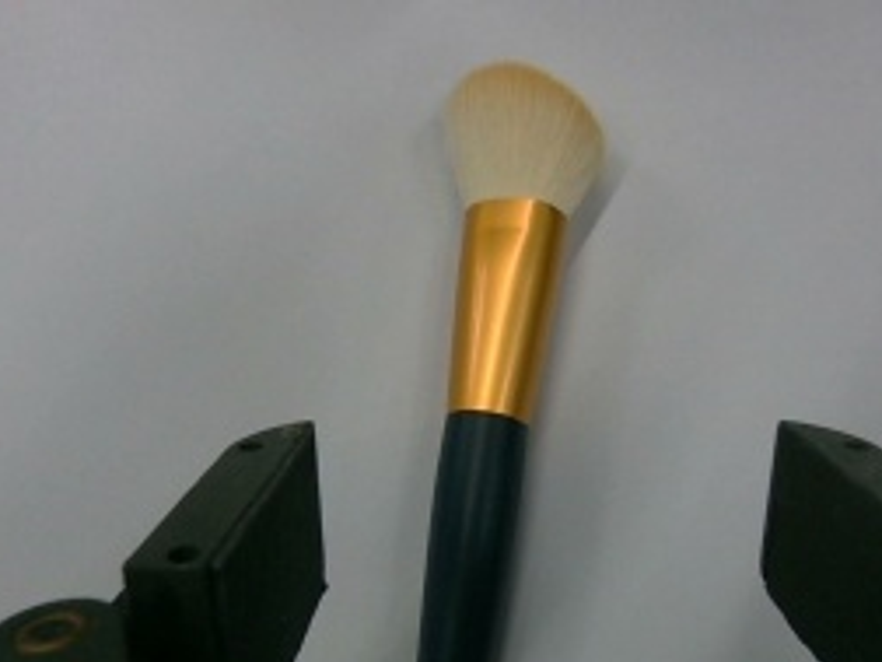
Relative to the camera, the makeup brush sits at a depth of 162 mm.
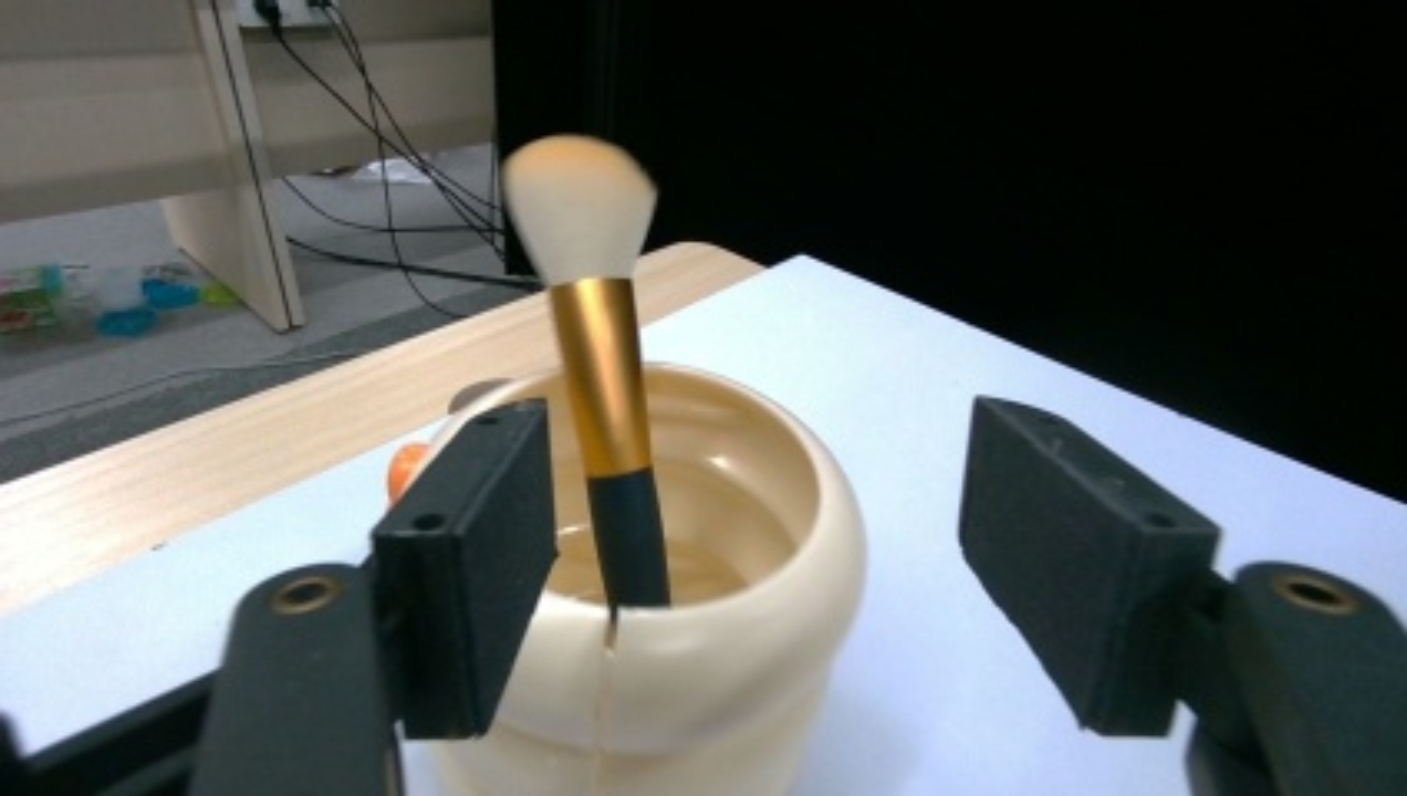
Relative to the camera, the gold ferrule sits at a depth of 168 mm.
